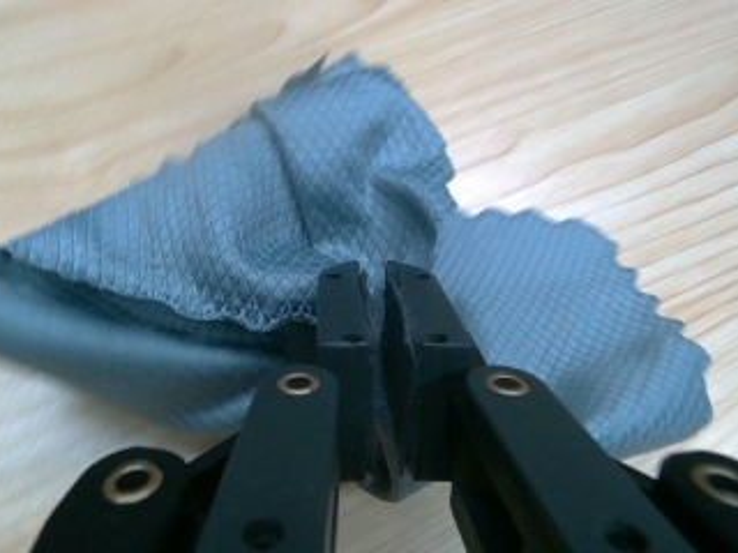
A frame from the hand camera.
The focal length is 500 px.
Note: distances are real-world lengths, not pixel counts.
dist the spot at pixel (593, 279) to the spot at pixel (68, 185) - 16.3 cm.
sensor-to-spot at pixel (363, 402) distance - 7.9 cm.
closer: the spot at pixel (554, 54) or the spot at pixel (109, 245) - The spot at pixel (109, 245).
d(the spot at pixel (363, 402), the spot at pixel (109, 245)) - 7.6 cm.
